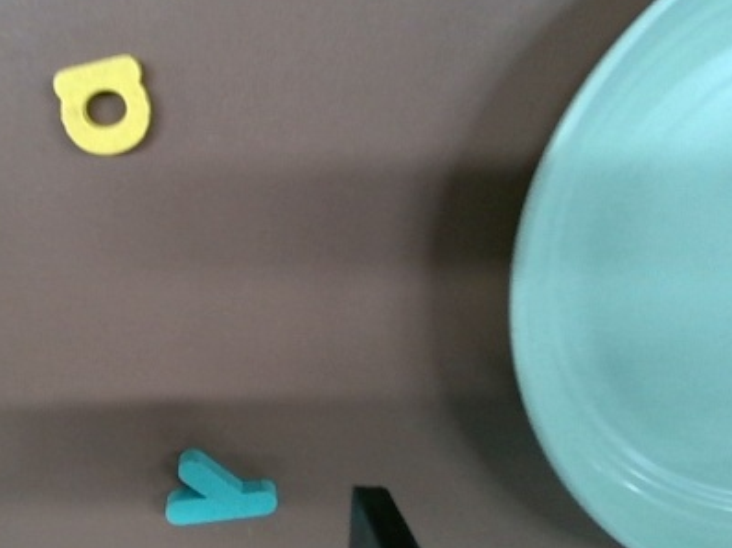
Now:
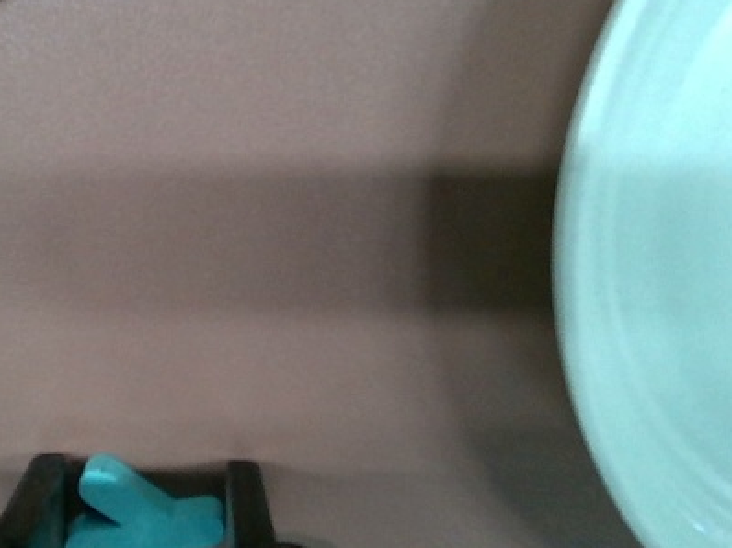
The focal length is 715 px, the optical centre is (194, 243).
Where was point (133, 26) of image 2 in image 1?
[226, 163]
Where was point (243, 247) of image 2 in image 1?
[300, 297]
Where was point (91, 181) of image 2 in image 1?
[201, 260]
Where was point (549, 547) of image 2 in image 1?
[508, 484]
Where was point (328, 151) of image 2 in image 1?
[353, 235]
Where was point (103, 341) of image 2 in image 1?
[210, 360]
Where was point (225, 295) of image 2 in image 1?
[289, 328]
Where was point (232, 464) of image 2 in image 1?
on the gripper
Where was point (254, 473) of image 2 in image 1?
on the gripper
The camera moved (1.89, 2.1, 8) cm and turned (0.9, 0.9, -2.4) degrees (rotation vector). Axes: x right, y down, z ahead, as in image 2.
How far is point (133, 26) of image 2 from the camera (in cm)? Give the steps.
Match in image 1: (226, 163)
Lens distortion: small
Corrected for the turn = (226, 163) rotated by (-0.9, -0.9, 2.4) degrees = (218, 176)
Disparity in y = 176 − 26 = 150 px
Pixels from centre = 176 − 243 = -67 px
Depth = (focal length × move down − pixels from centre × move ahead) / disparity = (715 × 2.1 − (-67) × 8) / 150 = (1501.5 − (-536)) / 150 = 2037.5 / 150 = 13.6 cm
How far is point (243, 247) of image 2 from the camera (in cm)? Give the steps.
Match in image 1: (300, 297)
Lens distortion: small
Corrected for the turn = (300, 297) rotated by (-0.9, -0.9, 2.4) degrees = (286, 312)
Disparity in y = 312 − 247 = 65 px
Pixels from centre = 312 − 243 = 69 px
Depth = (focal length × move down − pixels from centre × move ahead) / disparity = (715 × 2.1 − 69 × 8) / 65 = (1501.5 − 552) / 65 = 949.5 / 65 = 14.6 cm
